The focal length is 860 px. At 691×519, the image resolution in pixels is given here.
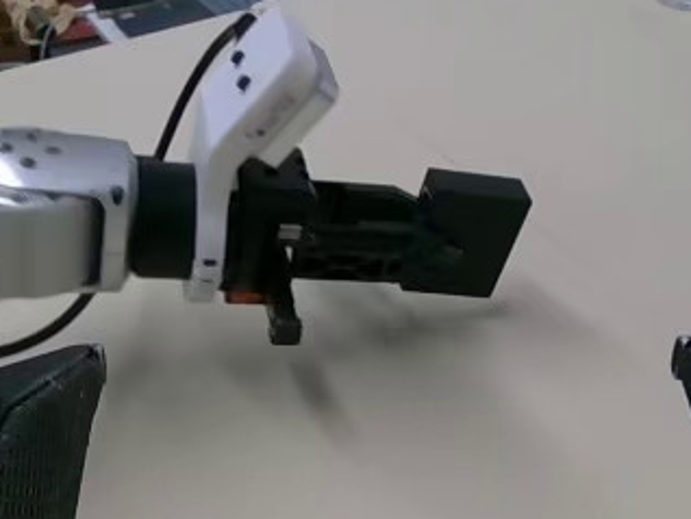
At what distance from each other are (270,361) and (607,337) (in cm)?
14.8

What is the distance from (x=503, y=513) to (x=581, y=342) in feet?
0.329

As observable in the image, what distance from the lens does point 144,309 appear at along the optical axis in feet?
1.328

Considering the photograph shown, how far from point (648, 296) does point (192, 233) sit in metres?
0.216

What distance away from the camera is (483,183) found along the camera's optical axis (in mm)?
358

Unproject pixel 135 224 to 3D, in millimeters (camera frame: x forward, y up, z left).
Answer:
(317, 13, 78)

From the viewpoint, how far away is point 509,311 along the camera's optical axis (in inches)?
15.60

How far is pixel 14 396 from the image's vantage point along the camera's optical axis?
7.8cm

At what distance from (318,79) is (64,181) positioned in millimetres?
98

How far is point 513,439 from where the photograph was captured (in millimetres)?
337

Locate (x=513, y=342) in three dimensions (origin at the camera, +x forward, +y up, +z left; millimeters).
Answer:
(380, -37, -74)

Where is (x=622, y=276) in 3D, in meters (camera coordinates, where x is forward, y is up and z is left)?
(0.416, -0.009, -0.132)

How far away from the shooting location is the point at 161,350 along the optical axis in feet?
1.255

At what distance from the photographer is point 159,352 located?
381 mm

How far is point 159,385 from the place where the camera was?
366 millimetres

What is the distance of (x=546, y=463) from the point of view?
1.073 feet
